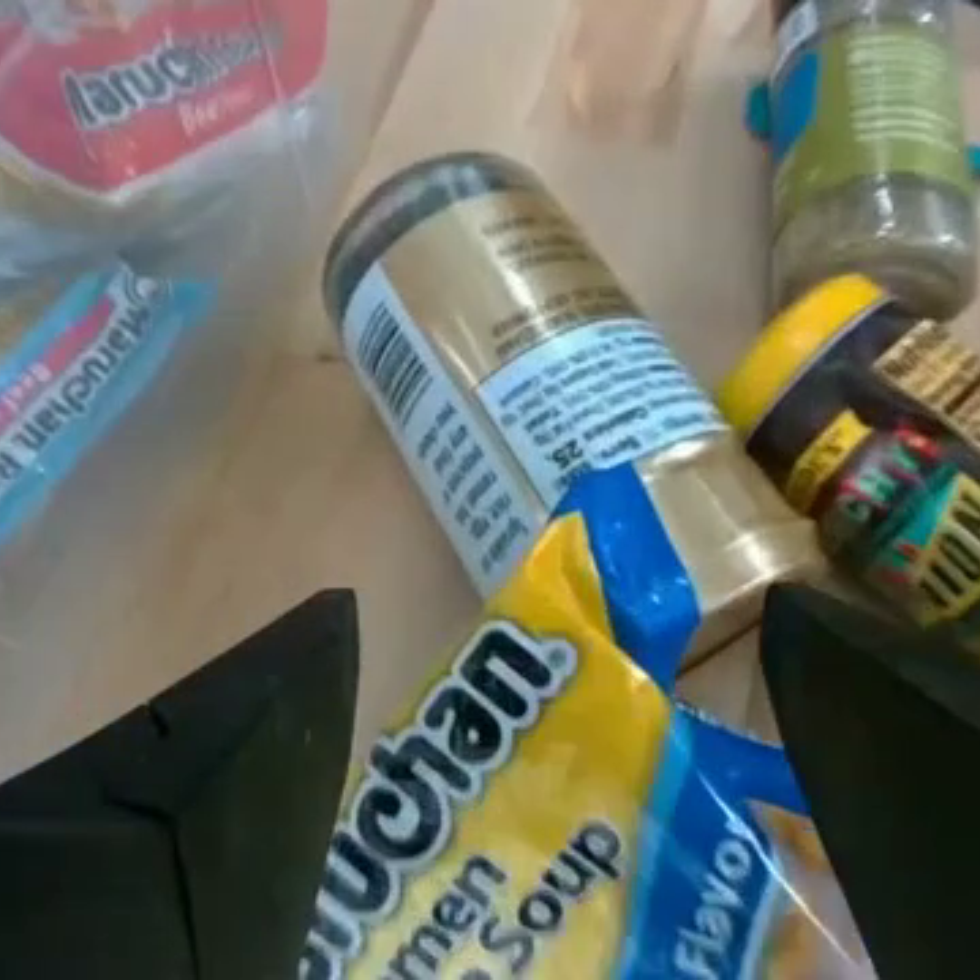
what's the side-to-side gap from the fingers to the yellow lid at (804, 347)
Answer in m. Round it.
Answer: 0.05 m right
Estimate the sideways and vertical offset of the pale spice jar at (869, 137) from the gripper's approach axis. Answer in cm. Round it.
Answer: 8 cm right, 6 cm up
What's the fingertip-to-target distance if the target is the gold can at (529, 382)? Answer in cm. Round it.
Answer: 7 cm
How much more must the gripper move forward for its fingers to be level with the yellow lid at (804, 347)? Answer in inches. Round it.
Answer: 3 in
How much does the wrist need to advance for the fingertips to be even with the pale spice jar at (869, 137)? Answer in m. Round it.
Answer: 0.13 m
